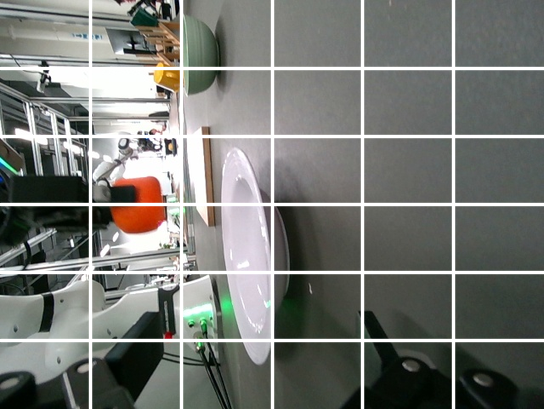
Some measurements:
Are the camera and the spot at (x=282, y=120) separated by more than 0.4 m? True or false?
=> False
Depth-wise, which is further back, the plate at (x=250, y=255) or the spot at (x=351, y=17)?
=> The farther one is the plate at (x=250, y=255).
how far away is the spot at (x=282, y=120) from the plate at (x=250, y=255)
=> About 0.168 m, straight-line.
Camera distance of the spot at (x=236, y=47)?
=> About 0.440 m from the camera.
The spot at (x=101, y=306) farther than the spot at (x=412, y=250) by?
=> Around 0.620 m, I think.
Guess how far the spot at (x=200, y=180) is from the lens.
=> It's 0.858 m away.
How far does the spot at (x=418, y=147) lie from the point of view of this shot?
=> Looks like 0.140 m.
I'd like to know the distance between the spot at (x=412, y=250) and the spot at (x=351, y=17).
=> Approximately 0.129 m.
